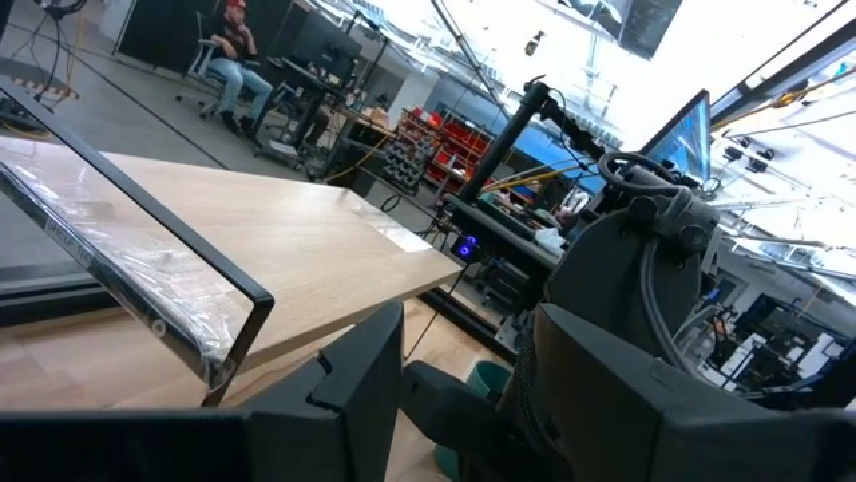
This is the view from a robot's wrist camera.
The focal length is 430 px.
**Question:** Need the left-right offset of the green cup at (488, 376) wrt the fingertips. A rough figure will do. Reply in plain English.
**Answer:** Approximately 46 millimeters right.

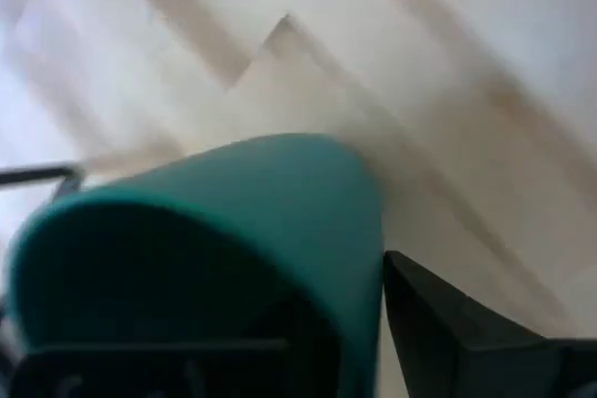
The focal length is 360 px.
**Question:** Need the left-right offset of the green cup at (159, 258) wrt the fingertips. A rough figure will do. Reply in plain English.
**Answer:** Approximately 63 millimeters left.

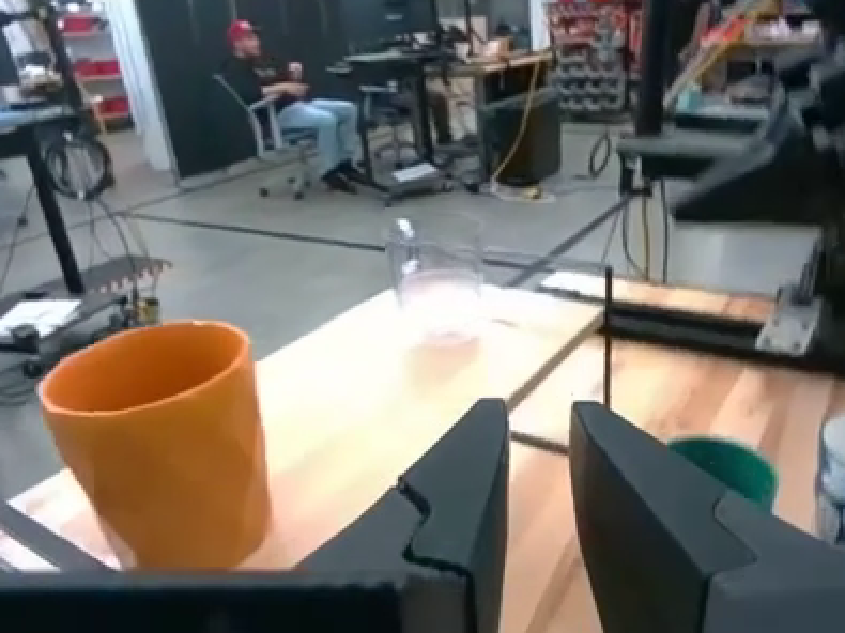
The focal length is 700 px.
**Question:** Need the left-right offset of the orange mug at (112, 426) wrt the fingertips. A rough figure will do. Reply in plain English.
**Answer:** Approximately 148 millimeters left.

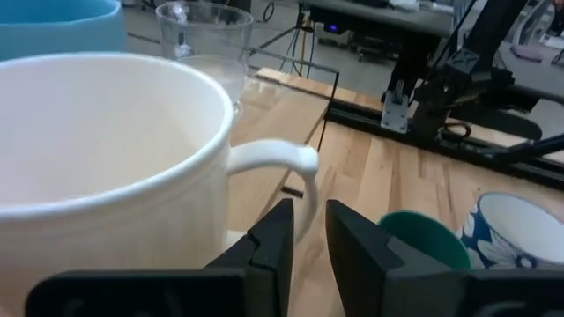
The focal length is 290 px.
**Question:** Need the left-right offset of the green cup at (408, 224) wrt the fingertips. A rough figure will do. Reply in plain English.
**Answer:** Approximately 108 millimeters right.

